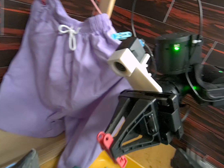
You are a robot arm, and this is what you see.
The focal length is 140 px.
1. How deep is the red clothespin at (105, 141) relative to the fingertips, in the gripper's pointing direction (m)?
0.053
